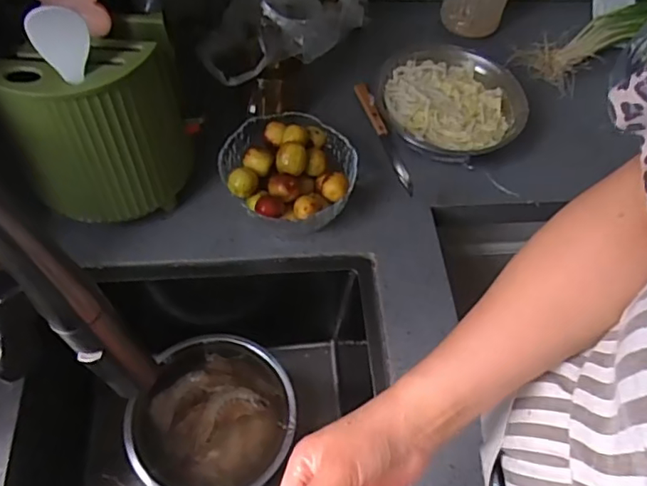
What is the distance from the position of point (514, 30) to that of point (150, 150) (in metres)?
0.650

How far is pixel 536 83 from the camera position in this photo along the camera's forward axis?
853 mm

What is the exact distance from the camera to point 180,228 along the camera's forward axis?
675 millimetres

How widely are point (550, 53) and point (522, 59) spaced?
0.042m

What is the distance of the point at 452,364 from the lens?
1.220ft

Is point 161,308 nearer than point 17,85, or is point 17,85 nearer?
point 17,85

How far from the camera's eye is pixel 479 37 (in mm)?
897

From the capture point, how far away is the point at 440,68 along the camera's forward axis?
793 mm

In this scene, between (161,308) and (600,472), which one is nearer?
(600,472)

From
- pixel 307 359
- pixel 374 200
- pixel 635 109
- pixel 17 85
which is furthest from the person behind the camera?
pixel 307 359

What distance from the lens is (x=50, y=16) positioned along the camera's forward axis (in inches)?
17.75

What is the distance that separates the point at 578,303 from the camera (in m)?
0.351

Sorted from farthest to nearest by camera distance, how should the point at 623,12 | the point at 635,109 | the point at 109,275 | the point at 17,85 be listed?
the point at 623,12
the point at 109,275
the point at 17,85
the point at 635,109

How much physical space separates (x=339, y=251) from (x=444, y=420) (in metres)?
0.323

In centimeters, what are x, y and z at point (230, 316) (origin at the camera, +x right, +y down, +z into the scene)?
(-12.7, 10.0, 77.0)

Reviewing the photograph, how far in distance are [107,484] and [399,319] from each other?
420 millimetres

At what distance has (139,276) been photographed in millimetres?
637

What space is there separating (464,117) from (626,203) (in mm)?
420

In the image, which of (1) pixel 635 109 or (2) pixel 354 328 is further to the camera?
(2) pixel 354 328

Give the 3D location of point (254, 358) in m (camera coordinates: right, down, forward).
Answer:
(-0.091, 0.153, 0.743)

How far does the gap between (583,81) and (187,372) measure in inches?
27.67

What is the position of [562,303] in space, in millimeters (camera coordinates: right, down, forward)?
(150, 38, 353)

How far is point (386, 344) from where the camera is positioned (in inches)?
24.22
